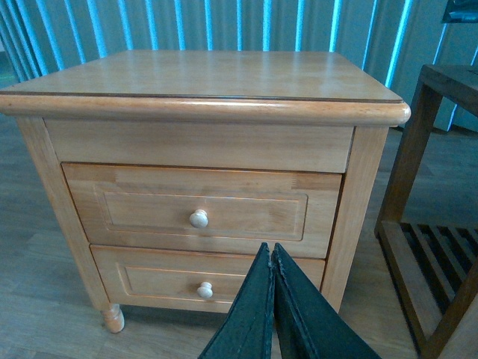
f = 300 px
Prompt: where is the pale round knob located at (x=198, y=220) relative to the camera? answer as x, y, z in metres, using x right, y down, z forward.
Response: (-0.056, 0.050, 0.399)

